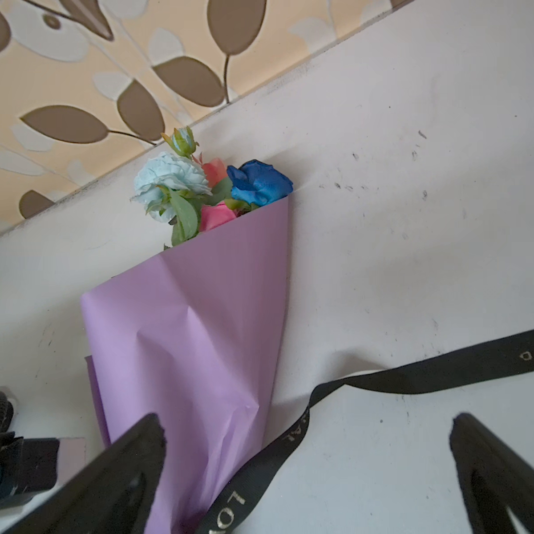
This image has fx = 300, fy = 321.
Query: If the image were flipped only top to bottom, which side of the ribbon at pixel (518,361) would the bouquet at pixel (194,324) be on, left or right?
[A] right
[B] left
Result: [B] left
Query: Suppose something hits the bouquet at pixel (194,324) on the side next to the ribbon at pixel (518,361). Does the bouquet at pixel (194,324) move right or left in the image?
[A] left
[B] right
Result: [A] left
